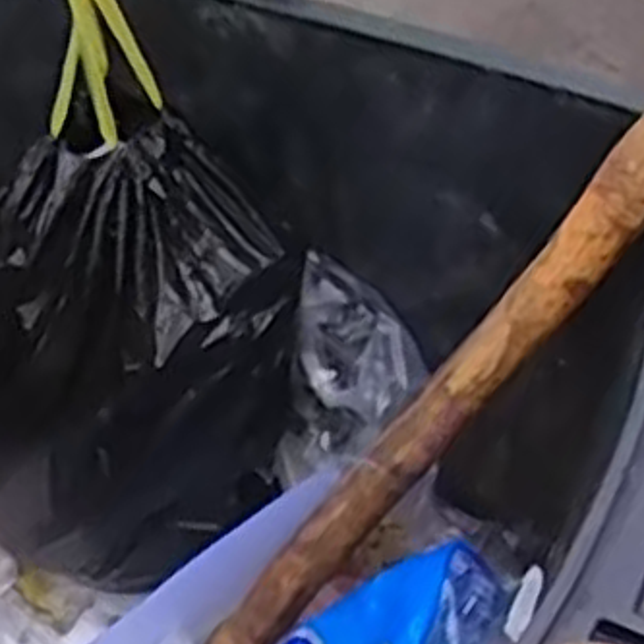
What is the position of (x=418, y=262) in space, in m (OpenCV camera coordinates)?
(0.062, -0.038, 0.785)

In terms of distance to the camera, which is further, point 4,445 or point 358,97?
point 4,445

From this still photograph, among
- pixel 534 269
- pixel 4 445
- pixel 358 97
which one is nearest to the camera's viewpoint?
pixel 534 269

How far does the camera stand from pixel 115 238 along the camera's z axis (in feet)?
2.397

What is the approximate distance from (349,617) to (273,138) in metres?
0.306

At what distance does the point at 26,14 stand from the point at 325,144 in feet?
0.773

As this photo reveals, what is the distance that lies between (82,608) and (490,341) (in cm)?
43.4

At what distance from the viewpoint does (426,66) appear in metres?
0.686

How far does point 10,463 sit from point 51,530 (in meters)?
0.055

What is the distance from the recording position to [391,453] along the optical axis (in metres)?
0.703

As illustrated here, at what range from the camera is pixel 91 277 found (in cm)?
73.7

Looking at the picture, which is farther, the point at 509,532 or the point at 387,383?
the point at 509,532

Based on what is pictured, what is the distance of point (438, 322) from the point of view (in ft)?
2.645

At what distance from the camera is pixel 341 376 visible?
0.845 m

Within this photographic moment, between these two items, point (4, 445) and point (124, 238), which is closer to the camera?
point (124, 238)

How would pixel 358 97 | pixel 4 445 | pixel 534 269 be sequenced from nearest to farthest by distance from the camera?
pixel 534 269, pixel 358 97, pixel 4 445

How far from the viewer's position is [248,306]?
0.749 m

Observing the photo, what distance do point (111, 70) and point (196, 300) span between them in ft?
0.471

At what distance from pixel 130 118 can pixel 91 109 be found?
23 millimetres

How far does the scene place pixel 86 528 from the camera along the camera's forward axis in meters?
0.817

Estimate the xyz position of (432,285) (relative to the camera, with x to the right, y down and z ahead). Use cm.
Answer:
(7.1, -2.3, 79.1)

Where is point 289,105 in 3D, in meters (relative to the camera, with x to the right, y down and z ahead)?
(-0.020, -0.132, 0.752)

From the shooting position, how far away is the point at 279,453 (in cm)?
92.3
